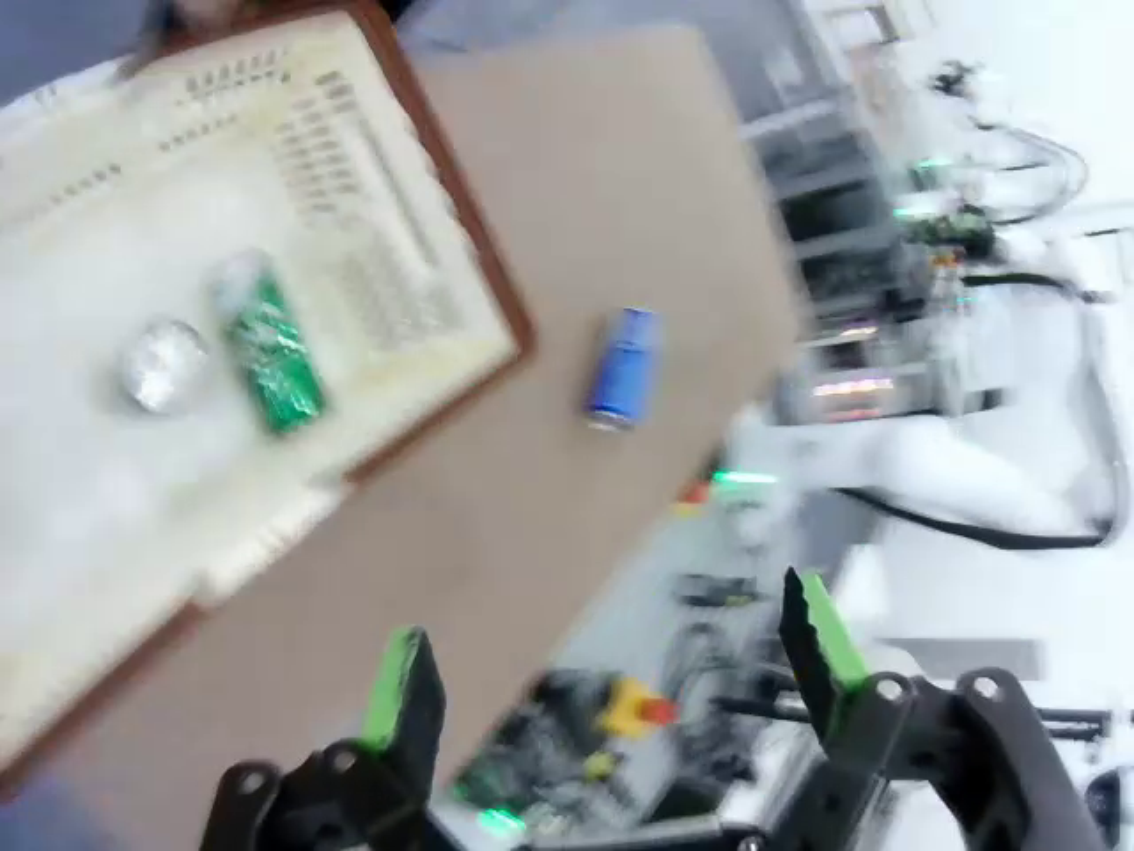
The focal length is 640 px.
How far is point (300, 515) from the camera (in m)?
0.28
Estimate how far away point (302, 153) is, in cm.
40.4
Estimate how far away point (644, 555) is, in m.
0.99
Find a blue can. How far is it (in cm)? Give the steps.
Position in the image: (621, 394)
Endpoints: (610, 428), (647, 310)
Size in the image = sqrt((647 - 610)^2 + (428 - 310)^2) = 124 px
True size: about 14.0 cm
Distance = focal length * true size / size in the image = 640 * 14.0 / 124 = 72.3 cm
